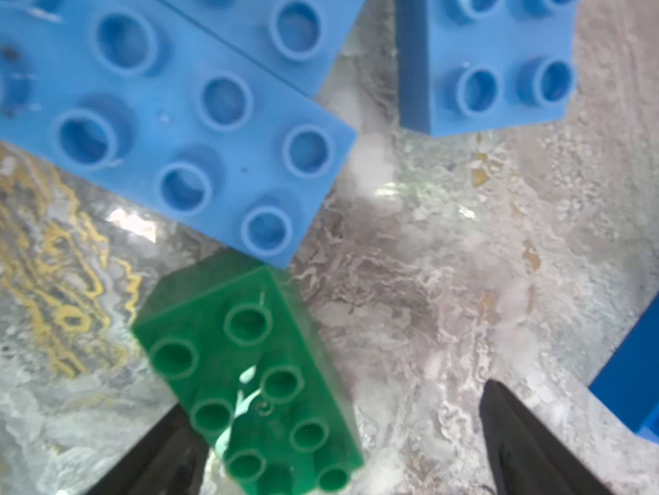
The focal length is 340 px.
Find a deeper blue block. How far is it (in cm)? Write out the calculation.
Position in the image: (66, 65)
Endpoints: (90, 180), (175, 12)
Size in pixels = √((175 - 90)² + (180 - 12)²) = 188 px
Physical size ≈ 3.1 cm
Distance = focal length · physical size / size in pixels = 340 · 3.1 / 188 = 5.6 cm
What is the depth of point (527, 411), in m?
0.078
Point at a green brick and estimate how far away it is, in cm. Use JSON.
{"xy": [299, 417], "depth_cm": 7.6}
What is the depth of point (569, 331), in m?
0.119
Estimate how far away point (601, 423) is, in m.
0.138
